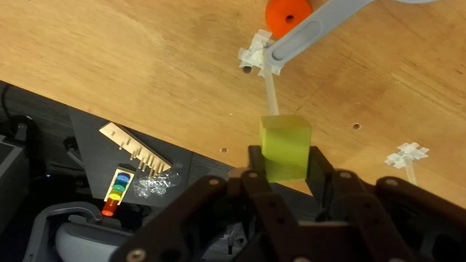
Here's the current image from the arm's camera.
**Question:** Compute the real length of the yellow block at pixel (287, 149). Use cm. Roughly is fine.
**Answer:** I'd put the yellow block at pixel (287, 149) at 4 centimeters.

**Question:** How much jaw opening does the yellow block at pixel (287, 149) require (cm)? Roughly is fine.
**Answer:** roughly 3 centimeters

